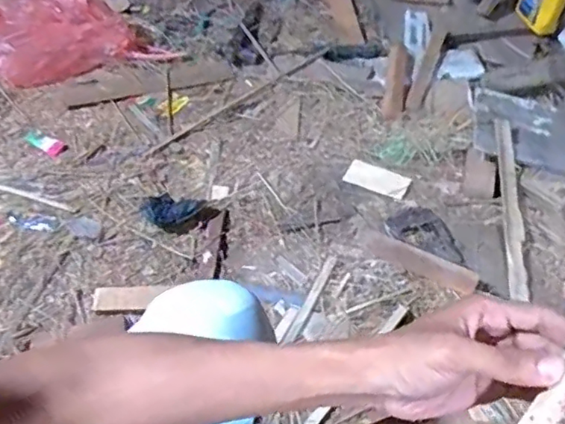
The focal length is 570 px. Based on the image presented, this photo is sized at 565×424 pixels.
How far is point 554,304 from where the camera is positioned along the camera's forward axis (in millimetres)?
949

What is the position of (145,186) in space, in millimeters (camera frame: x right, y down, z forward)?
(-257, -49, 1078)

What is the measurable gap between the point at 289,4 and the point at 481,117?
580 millimetres

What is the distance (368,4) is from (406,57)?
21.3 cm

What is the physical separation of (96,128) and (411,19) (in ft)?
2.496

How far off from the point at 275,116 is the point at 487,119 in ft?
1.426

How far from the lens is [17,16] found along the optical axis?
1218mm

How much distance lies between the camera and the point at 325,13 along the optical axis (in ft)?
4.664

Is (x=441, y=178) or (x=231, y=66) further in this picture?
(x=231, y=66)

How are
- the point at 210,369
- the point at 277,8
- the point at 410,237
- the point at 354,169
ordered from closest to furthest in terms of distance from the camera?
the point at 210,369
the point at 410,237
the point at 354,169
the point at 277,8

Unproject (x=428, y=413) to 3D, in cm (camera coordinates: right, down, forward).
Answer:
(9.2, 12.6, 35.2)

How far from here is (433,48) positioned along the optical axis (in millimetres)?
1286

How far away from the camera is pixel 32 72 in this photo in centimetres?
117.3

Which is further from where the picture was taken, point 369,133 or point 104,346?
point 369,133

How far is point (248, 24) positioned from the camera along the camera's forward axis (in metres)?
1.397

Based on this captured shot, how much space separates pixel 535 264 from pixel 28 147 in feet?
3.142

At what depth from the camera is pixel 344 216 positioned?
3.448 feet

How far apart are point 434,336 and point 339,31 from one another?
1169 mm

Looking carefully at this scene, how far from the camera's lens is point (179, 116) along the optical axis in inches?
46.52

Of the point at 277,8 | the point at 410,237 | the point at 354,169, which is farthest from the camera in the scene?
the point at 277,8

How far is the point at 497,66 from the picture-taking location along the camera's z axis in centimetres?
127.2

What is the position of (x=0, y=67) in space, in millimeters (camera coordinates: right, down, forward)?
(-560, -288, 1153)

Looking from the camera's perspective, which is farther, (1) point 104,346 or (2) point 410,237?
(2) point 410,237
